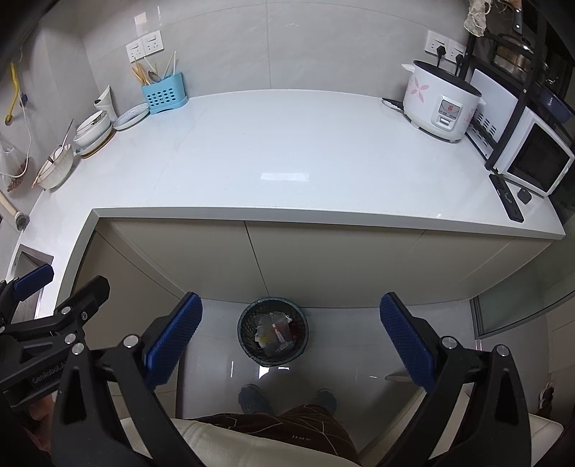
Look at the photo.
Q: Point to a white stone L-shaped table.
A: x=288, y=155
